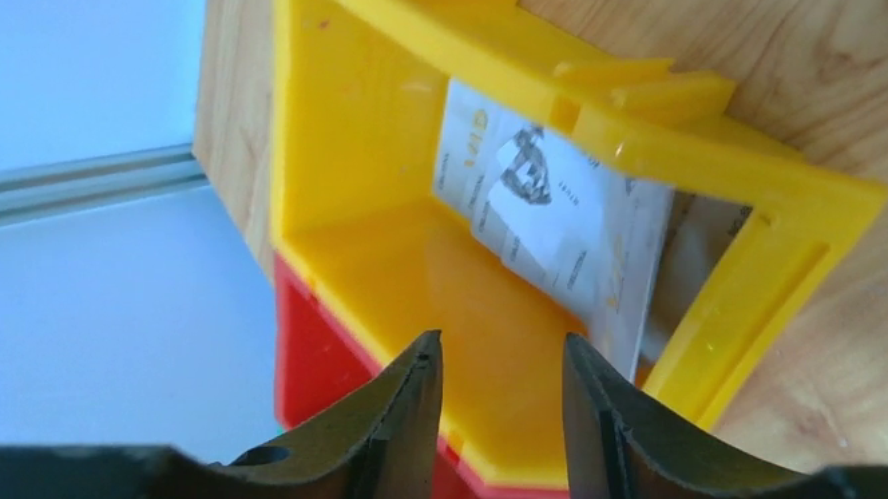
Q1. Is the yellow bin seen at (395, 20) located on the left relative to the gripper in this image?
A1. Yes.

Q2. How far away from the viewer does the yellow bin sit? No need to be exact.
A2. Roughly 15 centimeters from the viewpoint.

